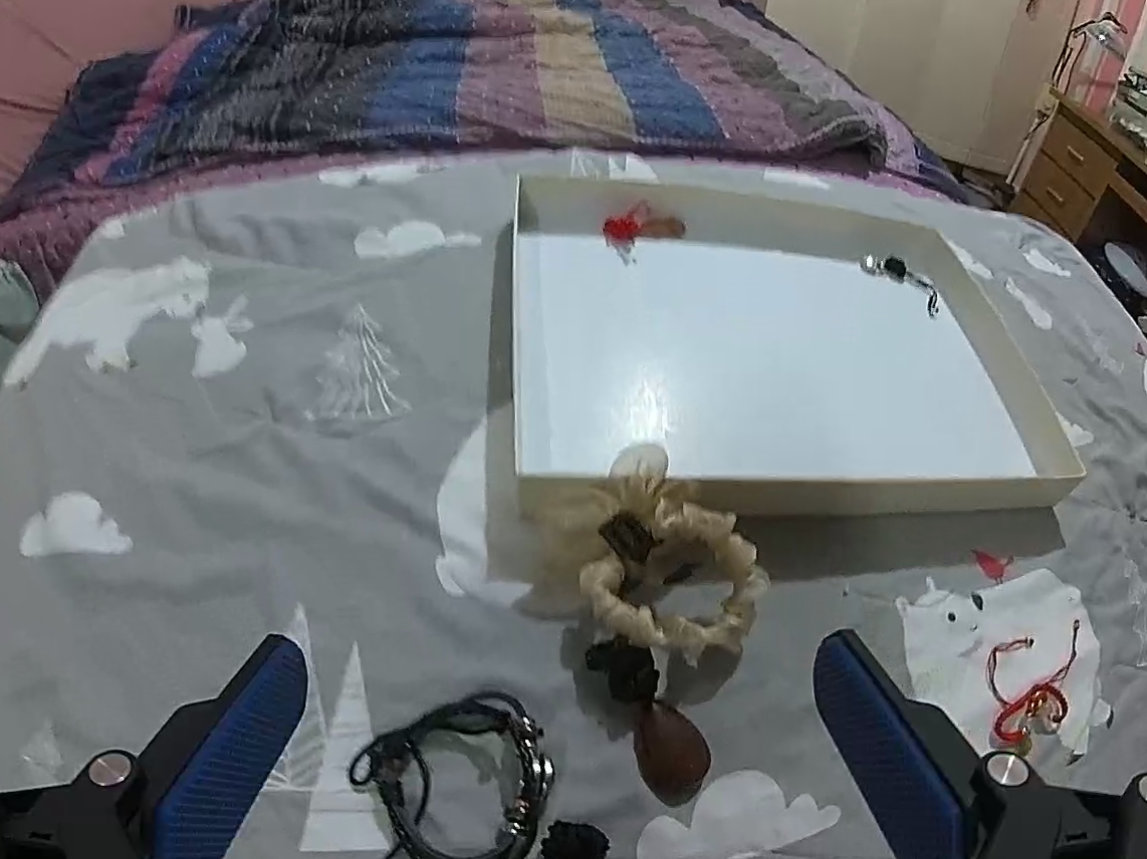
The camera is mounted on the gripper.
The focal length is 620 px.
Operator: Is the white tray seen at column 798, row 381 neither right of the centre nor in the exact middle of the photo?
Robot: No.
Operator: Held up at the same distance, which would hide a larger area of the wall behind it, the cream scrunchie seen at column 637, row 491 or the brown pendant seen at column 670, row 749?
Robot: The cream scrunchie.
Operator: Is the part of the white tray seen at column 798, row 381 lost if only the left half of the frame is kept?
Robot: Yes.
